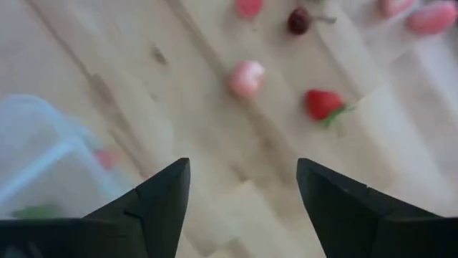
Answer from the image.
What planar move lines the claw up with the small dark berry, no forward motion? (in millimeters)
It needs 59mm to the right and 76mm up.

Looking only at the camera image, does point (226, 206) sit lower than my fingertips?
Yes.

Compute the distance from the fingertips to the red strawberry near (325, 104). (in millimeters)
My estimate: 156mm.

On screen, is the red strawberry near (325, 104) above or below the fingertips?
The red strawberry near (325, 104) appears above the fingertips in the frame.

